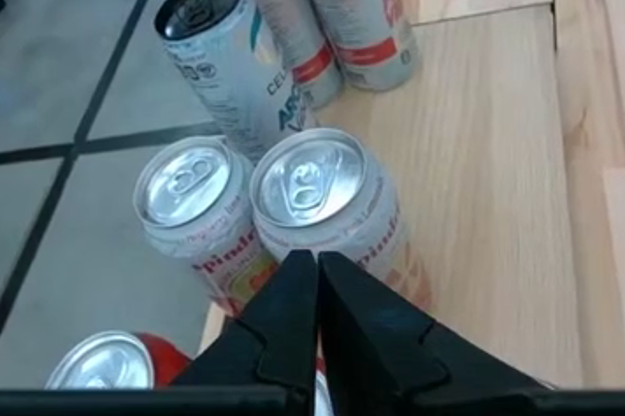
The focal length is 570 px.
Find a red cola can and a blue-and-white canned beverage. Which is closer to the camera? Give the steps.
Red cola can: pixel (122, 358), depth ~ 23.4 cm
Blue-and-white canned beverage: pixel (218, 43), depth ~ 29.5 cm
Depths: 23.4 < 29.5
Closer: red cola can
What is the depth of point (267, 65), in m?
0.321
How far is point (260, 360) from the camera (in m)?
0.064
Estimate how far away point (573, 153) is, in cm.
39.3
